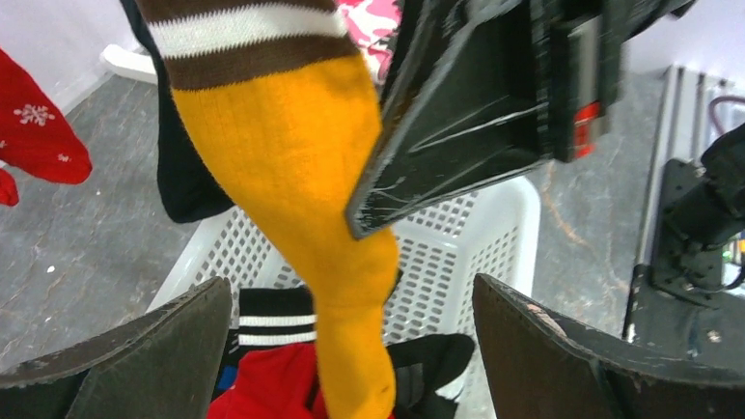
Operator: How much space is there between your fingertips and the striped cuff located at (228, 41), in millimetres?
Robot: 88 mm in a straight line.
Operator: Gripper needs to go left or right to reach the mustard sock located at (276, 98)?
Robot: Looks like left.
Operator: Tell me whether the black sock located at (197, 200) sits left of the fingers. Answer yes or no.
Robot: yes
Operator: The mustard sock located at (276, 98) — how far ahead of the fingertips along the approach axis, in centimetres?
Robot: Roughly 3.7 cm.
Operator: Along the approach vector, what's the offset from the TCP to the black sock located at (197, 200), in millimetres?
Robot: 129 mm forward.
